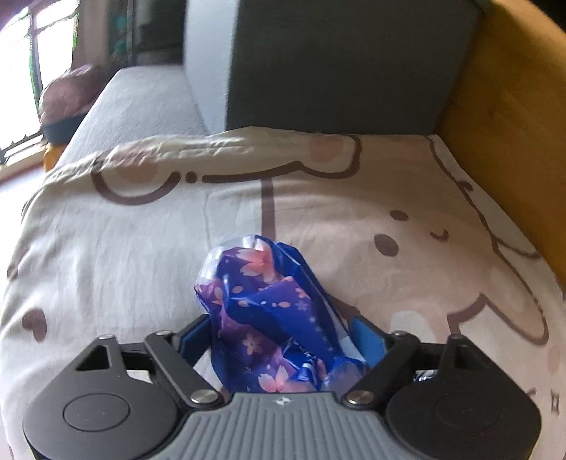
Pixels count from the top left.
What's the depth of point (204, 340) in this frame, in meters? About 0.121 meters from the camera.
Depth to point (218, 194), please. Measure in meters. It's about 0.228 meters away.
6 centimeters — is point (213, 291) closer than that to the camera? No
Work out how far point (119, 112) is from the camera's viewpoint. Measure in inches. Roughly 14.0 inches.
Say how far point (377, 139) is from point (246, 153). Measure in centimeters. It comes to 18.3 centimeters.
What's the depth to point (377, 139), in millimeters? 313 millimeters.
